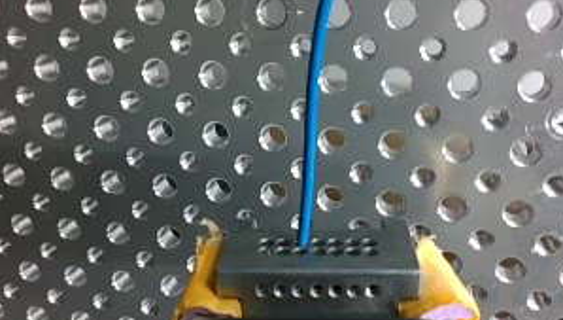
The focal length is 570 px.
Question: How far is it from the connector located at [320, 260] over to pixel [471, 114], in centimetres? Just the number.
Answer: 7.6

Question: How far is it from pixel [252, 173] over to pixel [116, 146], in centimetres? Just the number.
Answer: 5.0

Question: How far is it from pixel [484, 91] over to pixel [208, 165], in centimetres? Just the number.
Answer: 9.4

